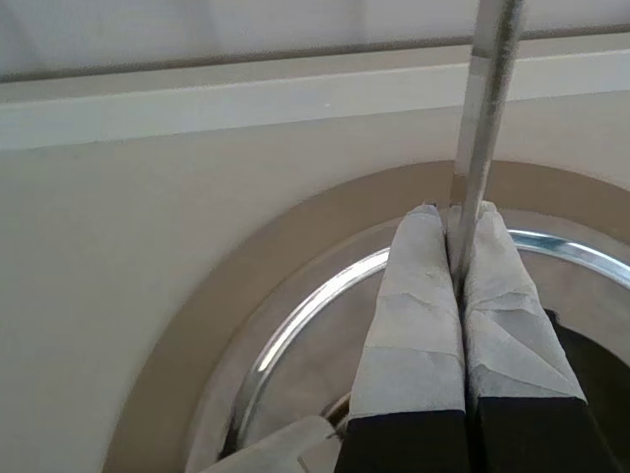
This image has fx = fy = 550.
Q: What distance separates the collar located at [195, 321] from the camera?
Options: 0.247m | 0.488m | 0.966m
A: 0.247m
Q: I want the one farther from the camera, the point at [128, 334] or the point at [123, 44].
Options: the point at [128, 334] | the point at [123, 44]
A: the point at [123, 44]
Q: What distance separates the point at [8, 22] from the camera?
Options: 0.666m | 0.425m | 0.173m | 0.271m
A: 0.271m
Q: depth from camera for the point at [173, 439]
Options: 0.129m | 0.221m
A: 0.221m
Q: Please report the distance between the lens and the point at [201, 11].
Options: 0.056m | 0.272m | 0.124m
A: 0.272m
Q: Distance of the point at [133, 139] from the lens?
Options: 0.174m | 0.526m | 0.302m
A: 0.302m
